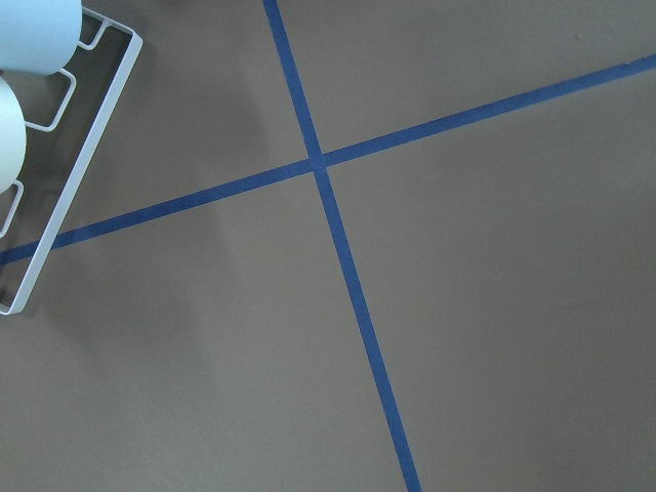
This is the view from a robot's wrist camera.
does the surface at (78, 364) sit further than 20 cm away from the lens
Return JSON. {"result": true}
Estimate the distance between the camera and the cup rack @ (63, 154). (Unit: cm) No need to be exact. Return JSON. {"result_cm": 36}
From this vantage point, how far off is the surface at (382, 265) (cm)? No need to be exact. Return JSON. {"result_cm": 35}
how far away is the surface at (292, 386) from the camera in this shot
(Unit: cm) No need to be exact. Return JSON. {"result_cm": 35}
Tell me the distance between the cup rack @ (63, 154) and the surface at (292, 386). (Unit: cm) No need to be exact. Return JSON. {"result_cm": 24}
